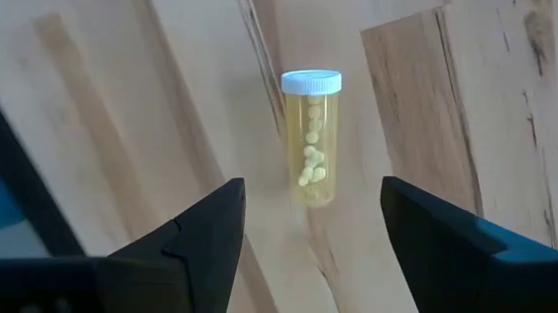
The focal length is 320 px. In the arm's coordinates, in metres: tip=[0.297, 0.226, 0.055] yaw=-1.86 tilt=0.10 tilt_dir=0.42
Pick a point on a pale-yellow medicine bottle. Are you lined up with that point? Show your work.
Pale-yellow medicine bottle: at (313, 140)
Where the gripper would land: (316, 143)
Gap right in the picture ≈ -0.002 m
Gap up in the picture ≈ 0.002 m
Picture right, in the arm's axes = (cos(yaw), sin(yaw)) = (cos(-1.86), sin(-1.86)) = (-0.285, -0.958)
Picture up, in the arm's axes = (-sin(yaw), cos(yaw)) = (0.958, -0.285)
Move = gap right * picture right + gap up * picture up = -0.002 * (-0.285, -0.958) + 0.002 * (0.958, -0.285) = (0.002, 0.001) m
New position = tip + move = (0.297, 0.226) + (0.002, 0.001) = (0.299, 0.227) m
Distance to move = sqrt(0.002^2 + 0.001^2) = 0.002 m
Lined up (within 0.02 m)? 0.002 < 0.02, so yes
